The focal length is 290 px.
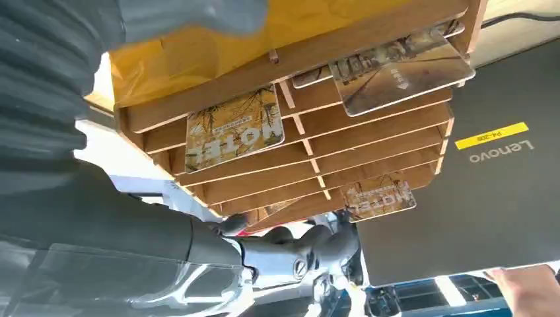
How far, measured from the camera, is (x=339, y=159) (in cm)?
22.7

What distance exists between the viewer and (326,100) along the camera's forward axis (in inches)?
6.57

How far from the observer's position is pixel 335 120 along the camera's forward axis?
0.624 feet

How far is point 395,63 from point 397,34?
0.02 metres

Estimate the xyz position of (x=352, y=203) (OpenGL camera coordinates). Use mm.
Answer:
(60, -35, -240)

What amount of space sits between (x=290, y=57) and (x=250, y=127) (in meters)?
0.04

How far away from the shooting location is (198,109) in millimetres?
162

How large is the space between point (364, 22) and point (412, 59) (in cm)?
3.3

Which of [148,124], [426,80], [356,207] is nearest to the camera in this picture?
[426,80]

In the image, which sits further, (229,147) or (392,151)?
(392,151)

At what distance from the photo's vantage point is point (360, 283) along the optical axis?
1972mm

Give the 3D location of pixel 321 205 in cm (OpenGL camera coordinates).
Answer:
(3.9, -4.1, -26.8)

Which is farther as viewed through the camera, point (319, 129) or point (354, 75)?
point (319, 129)

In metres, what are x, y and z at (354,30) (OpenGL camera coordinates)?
(0.038, 0.067, -0.146)

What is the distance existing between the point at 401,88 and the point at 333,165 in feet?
0.35

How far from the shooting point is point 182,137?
181 mm

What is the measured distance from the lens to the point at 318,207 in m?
0.27

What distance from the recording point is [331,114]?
0.628 feet

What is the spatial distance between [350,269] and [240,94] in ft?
6.87

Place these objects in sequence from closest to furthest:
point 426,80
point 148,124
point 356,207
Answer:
point 426,80 → point 148,124 → point 356,207

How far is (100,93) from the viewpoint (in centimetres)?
24.4

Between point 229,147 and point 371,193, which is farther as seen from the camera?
point 371,193

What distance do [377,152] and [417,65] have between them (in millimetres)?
98
